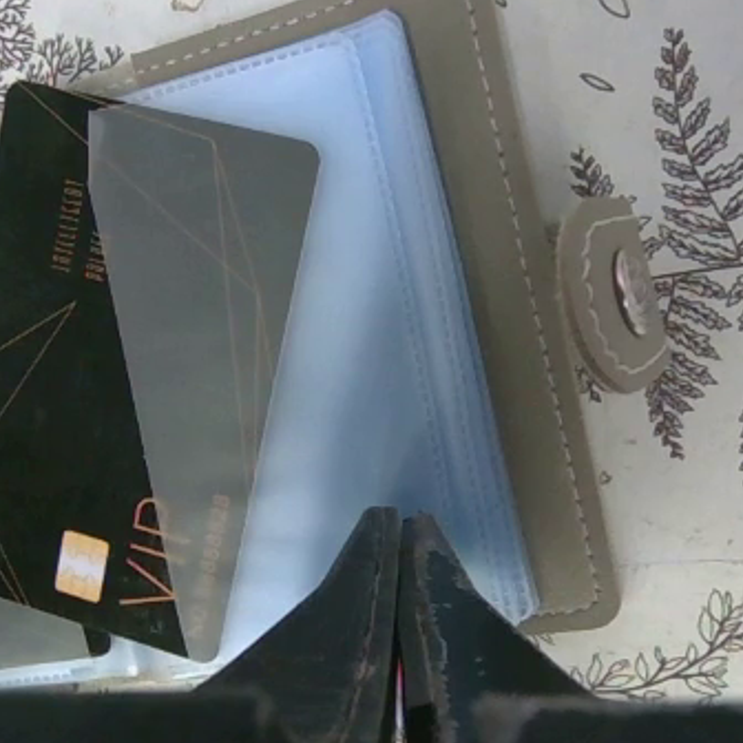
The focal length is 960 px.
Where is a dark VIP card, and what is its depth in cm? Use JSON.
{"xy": [147, 213], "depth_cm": 14.8}
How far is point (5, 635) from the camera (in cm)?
17.1
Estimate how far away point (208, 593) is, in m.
0.154
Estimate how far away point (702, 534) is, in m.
0.145
